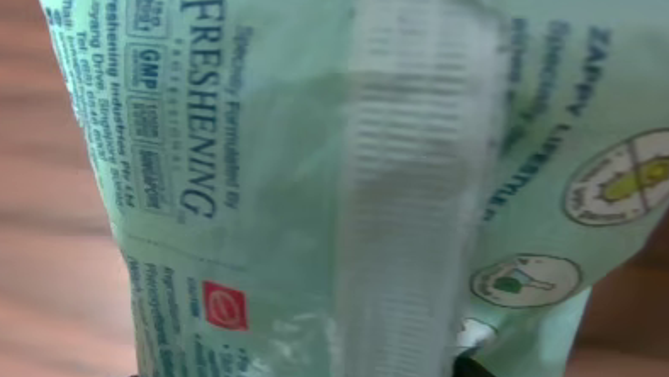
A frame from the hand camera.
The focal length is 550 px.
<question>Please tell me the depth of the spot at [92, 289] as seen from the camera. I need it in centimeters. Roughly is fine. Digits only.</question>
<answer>10</answer>
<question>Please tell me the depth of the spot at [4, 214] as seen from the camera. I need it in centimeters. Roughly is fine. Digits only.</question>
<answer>10</answer>
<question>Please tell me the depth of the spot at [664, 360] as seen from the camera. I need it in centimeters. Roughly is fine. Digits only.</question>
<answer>9</answer>
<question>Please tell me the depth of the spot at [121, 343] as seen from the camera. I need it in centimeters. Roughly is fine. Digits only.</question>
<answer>11</answer>
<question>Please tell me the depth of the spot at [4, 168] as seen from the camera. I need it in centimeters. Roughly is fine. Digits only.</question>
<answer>10</answer>
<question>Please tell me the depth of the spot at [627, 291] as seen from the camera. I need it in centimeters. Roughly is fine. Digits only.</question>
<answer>9</answer>
